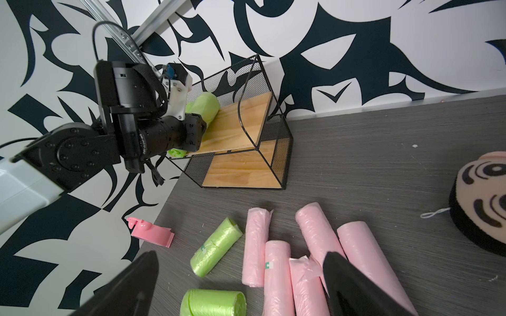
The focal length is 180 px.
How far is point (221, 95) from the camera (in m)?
0.664
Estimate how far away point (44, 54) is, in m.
0.481
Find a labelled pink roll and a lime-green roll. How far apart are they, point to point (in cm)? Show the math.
Labelled pink roll: pixel (259, 215), depth ≈ 39.0 cm
Lime-green roll: pixel (227, 234), depth ≈ 41.2 cm
Offset in the image plane ≈ 8.5 cm
Depth offset = 41.2 - 39.0 = 2.2 cm
Straight-line distance = sqrt(offset in the image plane^2 + depth offset^2) = sqrt(8.5^2 + 2.2^2) = 8.8 cm
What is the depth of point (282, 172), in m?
0.460
